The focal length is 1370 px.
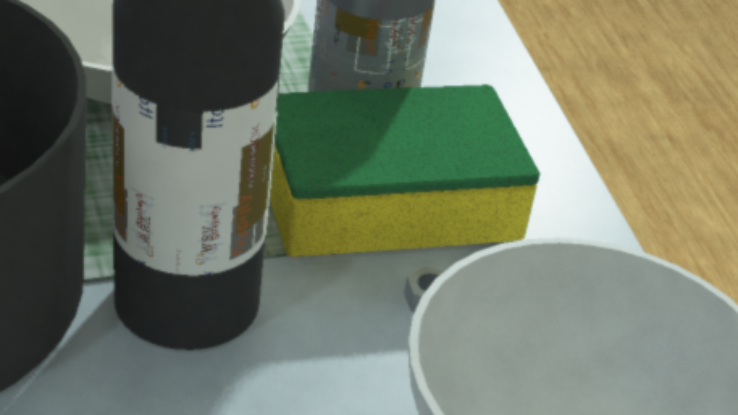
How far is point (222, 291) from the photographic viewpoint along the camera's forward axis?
526mm

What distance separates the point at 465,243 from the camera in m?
0.608

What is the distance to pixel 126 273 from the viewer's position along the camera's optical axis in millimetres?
528

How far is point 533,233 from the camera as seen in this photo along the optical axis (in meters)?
0.627

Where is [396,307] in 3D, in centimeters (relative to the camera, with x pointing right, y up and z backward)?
(1.2, -4.2, -57.7)

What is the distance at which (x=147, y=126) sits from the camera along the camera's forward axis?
47.7 cm

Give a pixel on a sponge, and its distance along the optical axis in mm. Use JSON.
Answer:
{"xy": [399, 170], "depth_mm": 585}

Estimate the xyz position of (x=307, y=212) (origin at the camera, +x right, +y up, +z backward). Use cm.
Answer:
(-2.6, -0.2, -57.5)

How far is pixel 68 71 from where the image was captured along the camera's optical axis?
530 mm

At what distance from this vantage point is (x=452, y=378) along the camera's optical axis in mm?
521

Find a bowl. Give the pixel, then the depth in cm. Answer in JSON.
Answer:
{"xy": [598, 393], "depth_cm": 54.3}

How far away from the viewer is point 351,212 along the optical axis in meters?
0.581
